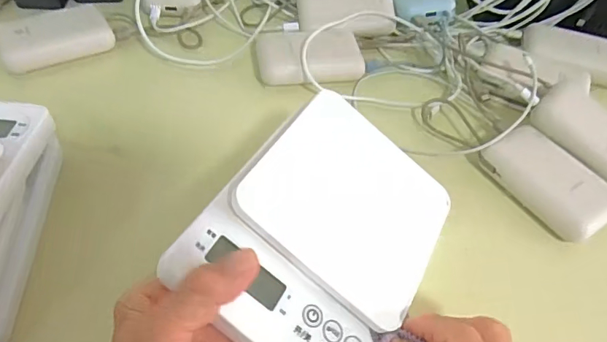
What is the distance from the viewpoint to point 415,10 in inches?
19.61

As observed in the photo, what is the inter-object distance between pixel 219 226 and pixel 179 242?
0.98 inches

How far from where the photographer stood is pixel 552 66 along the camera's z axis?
0.46 meters

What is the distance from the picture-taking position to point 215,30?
496 mm

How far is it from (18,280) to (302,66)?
0.29 m

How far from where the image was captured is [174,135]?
1.294 ft

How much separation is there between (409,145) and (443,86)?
8.5cm

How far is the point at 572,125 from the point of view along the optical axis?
40.3 centimetres

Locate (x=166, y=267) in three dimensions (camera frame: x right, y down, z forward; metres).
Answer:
(-0.069, 0.049, 0.232)

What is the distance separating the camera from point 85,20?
45.9cm

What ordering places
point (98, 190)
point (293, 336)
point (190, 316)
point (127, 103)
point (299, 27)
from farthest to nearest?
1. point (299, 27)
2. point (127, 103)
3. point (98, 190)
4. point (293, 336)
5. point (190, 316)

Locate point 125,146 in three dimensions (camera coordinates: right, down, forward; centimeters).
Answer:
(-14.7, -2.0, 37.7)

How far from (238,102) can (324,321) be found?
237 millimetres

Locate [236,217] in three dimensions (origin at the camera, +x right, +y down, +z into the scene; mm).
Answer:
(-39, 27, 264)

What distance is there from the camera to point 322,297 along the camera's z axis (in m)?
0.27

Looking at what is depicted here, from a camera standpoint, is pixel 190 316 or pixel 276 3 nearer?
pixel 190 316

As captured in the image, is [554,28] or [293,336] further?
[554,28]

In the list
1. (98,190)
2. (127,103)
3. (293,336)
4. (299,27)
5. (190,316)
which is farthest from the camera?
(299,27)

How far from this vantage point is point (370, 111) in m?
0.44

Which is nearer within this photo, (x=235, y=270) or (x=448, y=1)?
(x=235, y=270)

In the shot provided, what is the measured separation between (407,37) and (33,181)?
1.265 ft

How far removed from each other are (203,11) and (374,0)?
189 mm

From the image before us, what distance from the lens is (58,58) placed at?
0.44 metres
